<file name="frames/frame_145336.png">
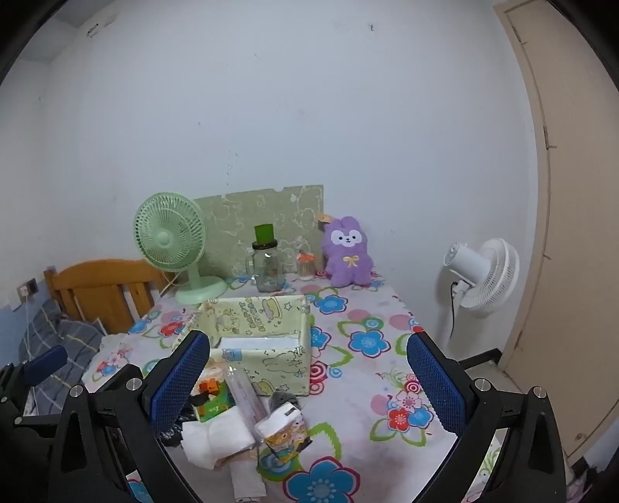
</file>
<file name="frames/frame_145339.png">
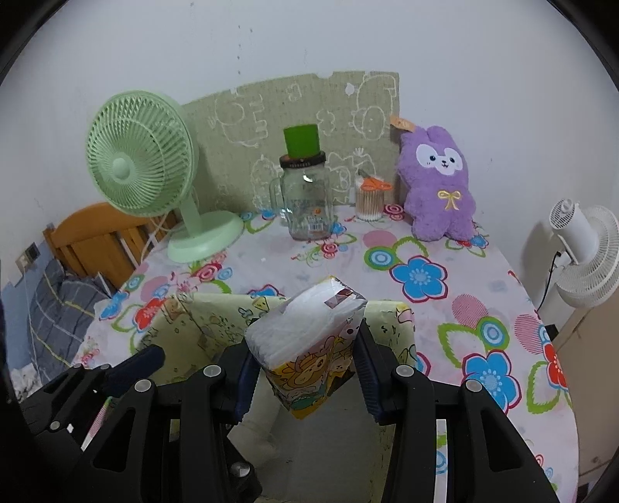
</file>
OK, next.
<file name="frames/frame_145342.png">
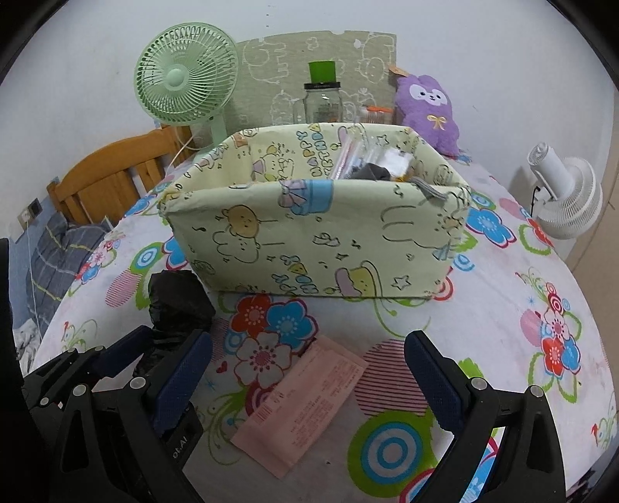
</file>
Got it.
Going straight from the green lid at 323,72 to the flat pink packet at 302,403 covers 49.4 centimeters.
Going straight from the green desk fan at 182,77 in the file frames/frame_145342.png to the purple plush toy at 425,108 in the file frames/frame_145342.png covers 46.8 centimeters.
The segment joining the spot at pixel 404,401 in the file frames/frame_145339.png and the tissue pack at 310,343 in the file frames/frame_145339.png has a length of 4.0 centimeters.
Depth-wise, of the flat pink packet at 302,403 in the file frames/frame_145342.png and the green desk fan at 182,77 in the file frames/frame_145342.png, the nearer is the flat pink packet.
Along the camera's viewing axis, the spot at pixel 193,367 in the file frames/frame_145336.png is 8.6 centimeters out.
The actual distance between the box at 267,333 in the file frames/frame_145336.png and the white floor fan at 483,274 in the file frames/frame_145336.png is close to 68.7 centimeters.
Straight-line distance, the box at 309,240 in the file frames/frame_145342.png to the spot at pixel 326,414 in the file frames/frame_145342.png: 10.5 centimeters.
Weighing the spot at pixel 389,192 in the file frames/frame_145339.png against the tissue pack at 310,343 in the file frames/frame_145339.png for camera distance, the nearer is the tissue pack at 310,343 in the file frames/frame_145339.png.
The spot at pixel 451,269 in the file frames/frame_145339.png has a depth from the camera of 30.3 centimeters.
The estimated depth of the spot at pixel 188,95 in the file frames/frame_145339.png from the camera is 36.4 centimeters.
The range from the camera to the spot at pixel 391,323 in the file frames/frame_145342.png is 16.4 centimeters.
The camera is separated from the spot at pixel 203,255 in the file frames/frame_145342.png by 15.3 centimeters.
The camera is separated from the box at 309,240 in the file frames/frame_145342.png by 14.1 centimeters.
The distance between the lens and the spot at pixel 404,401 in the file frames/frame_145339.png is 6.2 centimeters.
